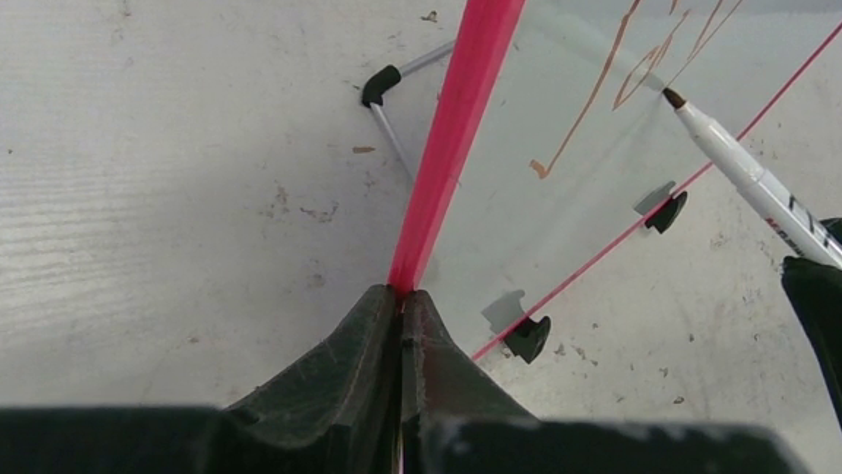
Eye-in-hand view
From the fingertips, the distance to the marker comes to 11.3cm.
